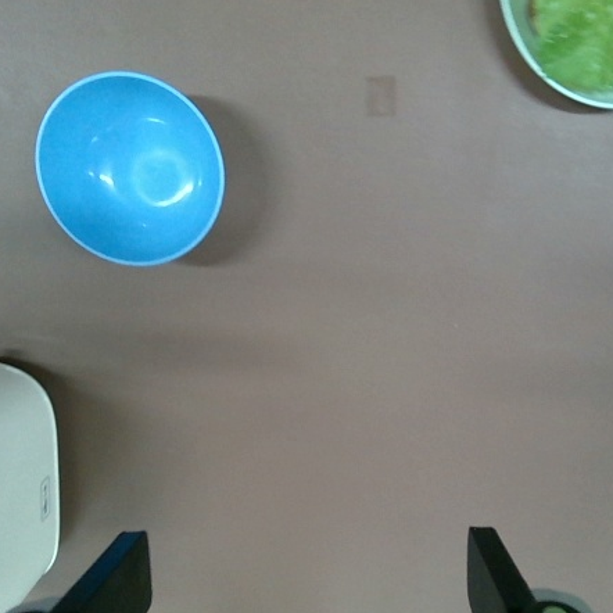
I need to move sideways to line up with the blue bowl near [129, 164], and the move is 6.5 inches left.
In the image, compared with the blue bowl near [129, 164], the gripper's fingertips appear lower.
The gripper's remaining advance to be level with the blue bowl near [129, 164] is 11.1 inches.
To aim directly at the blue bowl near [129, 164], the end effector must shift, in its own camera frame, up.
